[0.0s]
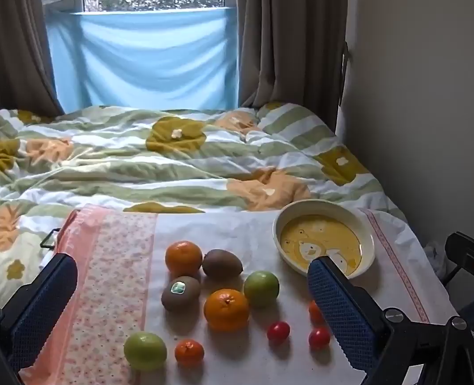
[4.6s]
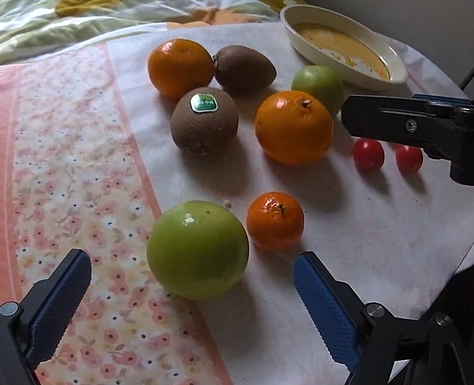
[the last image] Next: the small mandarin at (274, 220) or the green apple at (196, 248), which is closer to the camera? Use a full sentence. Weighing the small mandarin at (274, 220) against the green apple at (196, 248) for camera distance, the nearer is the green apple.
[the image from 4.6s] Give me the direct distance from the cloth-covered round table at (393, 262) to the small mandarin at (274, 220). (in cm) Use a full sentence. A string stretched from the cloth-covered round table at (393, 262) to the small mandarin at (274, 220) would measure 11.8 cm.
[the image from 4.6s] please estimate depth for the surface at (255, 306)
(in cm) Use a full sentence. The z-distance from the camera to the surface at (255, 306) is 15.5 cm.
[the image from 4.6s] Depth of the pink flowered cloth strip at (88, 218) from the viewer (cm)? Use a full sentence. The estimated depth of the pink flowered cloth strip at (88, 218) from the camera is 16.0 cm.
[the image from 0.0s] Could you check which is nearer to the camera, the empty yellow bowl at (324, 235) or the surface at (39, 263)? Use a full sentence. Of the empty yellow bowl at (324, 235) and the surface at (39, 263), nearest the camera position is the empty yellow bowl at (324, 235).
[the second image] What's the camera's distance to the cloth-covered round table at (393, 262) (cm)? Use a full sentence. From where the picture was taken, the cloth-covered round table at (393, 262) is about 18.8 cm away.
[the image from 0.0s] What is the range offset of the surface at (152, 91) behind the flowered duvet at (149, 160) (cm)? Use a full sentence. How much farther the surface at (152, 91) is than the flowered duvet at (149, 160) from the camera: 51.8 cm.
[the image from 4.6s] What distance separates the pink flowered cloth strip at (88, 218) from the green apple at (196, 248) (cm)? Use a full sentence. Taking depth into account, the pink flowered cloth strip at (88, 218) and the green apple at (196, 248) are 8.8 cm apart.
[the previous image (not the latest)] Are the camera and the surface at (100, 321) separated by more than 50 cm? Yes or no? No
